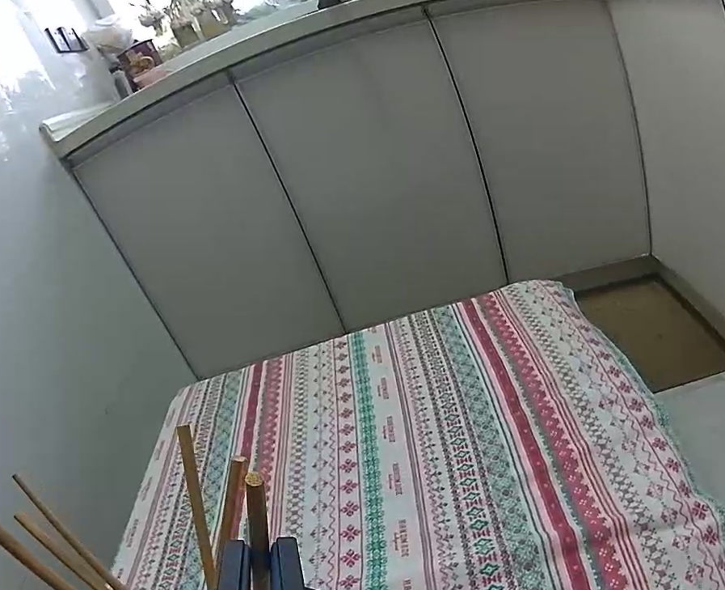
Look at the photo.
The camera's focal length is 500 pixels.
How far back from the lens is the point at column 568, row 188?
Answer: I'd say 104.4 centimeters.
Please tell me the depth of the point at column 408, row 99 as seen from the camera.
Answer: About 95.2 centimeters.
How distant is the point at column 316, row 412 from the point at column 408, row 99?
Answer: roughly 67.1 centimeters
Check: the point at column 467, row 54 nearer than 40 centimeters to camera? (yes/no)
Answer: No.
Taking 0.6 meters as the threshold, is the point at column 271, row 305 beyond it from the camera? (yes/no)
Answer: Yes.
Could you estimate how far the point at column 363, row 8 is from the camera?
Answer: Somewhere near 85.3 centimeters.
